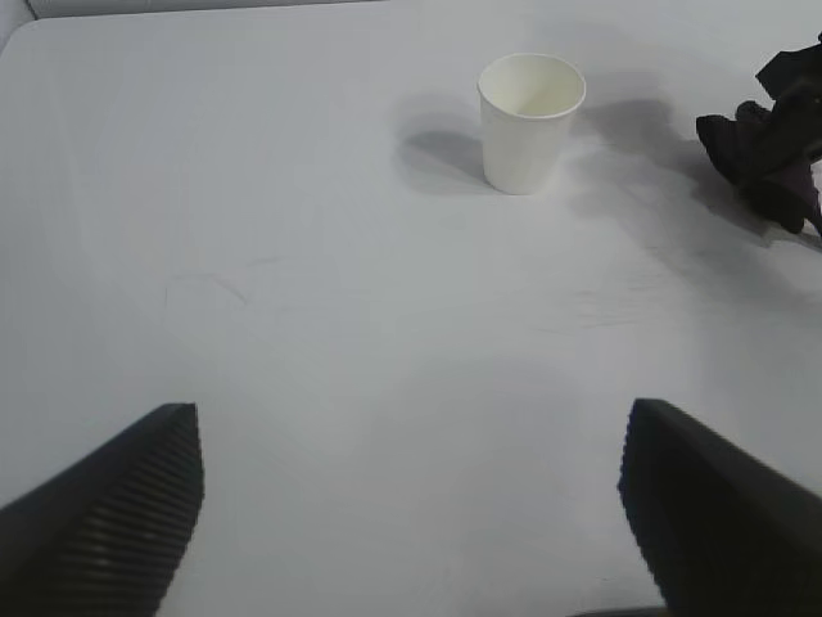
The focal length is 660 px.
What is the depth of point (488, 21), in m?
0.64
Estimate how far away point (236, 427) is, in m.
0.40
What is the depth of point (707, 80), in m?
0.58
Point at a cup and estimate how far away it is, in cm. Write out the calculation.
Location: (532, 93)
Endpoints: (531, 54), (531, 192)
Apparent size = 192 - 54 = 138 px
Physical size ≈ 9.7 cm
Depth = focal length · physical size / apparent size = 660 · 9.7 / 138 = 46.4 cm
